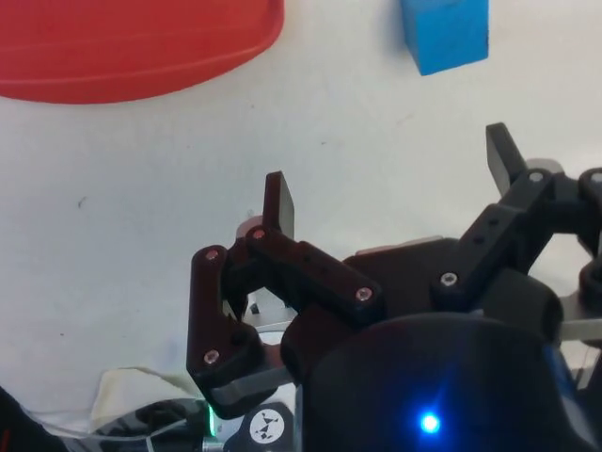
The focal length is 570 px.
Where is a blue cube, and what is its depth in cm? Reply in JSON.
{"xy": [444, 33], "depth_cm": 38.6}
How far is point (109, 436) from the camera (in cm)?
83.0
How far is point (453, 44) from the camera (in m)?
0.39
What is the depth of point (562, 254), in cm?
65.6
